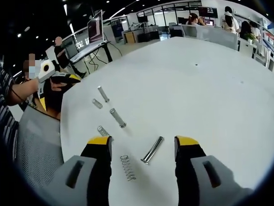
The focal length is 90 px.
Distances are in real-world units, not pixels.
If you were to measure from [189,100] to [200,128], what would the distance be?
0.275 ft

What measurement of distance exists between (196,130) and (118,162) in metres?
0.164

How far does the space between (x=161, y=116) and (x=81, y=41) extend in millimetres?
5480

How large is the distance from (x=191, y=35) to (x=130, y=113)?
221.0cm

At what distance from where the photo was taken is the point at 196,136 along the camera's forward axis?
0.144 metres

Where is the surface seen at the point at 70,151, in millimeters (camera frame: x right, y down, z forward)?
(-184, 134, 186)

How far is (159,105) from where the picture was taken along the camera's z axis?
0.226m

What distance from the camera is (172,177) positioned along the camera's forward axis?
10.8 centimetres

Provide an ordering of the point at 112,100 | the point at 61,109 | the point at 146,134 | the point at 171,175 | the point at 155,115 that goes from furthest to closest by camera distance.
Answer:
the point at 61,109 → the point at 112,100 → the point at 155,115 → the point at 146,134 → the point at 171,175

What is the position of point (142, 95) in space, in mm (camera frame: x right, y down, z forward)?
(16, -20, 268)

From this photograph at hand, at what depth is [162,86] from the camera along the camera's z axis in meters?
0.275

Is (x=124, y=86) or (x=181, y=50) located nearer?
(x=124, y=86)

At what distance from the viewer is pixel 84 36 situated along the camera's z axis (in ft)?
11.292

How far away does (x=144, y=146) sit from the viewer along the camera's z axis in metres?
0.164

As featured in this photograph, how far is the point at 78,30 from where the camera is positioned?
122.93 inches

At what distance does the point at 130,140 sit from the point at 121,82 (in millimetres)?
242

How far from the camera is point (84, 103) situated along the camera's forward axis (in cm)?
32.4

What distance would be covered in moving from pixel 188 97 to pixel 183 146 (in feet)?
0.580

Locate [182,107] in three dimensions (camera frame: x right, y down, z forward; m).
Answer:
(0.107, 0.011, 0.202)

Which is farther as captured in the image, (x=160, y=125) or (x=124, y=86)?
(x=124, y=86)

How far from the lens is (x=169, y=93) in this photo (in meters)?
0.246

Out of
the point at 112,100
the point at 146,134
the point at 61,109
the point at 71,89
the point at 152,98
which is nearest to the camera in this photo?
the point at 146,134

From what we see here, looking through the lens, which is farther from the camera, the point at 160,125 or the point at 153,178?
the point at 160,125
